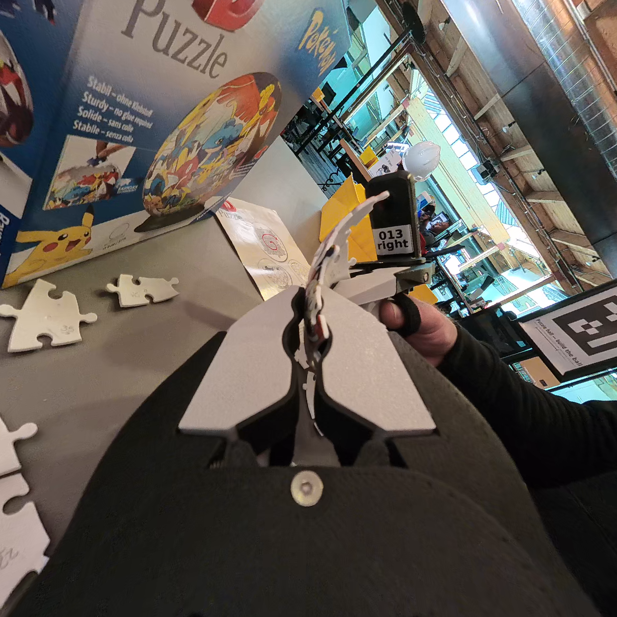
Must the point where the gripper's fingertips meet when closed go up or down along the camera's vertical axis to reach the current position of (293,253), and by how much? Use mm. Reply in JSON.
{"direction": "up", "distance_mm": 71}

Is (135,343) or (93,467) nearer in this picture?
(93,467)

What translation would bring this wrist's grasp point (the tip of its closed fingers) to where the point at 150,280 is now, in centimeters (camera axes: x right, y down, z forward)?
(-11.1, -0.9, 3.9)

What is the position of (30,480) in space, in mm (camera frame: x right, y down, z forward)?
(-107, 67, 100)

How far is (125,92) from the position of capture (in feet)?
0.29

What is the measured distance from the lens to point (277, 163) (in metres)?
0.56

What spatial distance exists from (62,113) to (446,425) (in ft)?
0.46

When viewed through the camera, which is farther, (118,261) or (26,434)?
(118,261)

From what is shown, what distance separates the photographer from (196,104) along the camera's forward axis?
0.12m

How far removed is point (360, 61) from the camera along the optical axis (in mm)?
4937

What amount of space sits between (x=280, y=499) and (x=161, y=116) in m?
0.14

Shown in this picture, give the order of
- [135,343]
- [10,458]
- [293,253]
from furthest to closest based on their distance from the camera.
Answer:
[293,253], [135,343], [10,458]

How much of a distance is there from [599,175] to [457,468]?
4667mm

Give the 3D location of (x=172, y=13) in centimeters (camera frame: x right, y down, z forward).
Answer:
(-4.2, -9.1, 8.0)

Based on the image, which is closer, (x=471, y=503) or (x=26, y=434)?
(x=471, y=503)

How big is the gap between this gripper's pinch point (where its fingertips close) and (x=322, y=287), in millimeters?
24

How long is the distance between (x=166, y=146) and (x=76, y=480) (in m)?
0.16

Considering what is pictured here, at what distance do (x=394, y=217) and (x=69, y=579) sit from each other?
0.28m

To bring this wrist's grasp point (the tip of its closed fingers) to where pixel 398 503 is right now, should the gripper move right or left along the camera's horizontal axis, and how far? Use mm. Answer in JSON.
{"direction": "right", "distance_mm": 16}

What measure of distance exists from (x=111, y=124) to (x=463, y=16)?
469.8 cm

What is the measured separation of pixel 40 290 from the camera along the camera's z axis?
0.431 ft

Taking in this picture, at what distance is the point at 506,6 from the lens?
2726 millimetres

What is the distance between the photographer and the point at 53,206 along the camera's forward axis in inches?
4.11

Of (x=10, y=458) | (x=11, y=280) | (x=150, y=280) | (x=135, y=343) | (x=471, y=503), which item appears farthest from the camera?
(x=150, y=280)

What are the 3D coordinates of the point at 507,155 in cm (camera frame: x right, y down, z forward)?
(380.0, -292.2, 495.0)

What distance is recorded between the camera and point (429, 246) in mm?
4434

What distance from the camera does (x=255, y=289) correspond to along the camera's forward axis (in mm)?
272
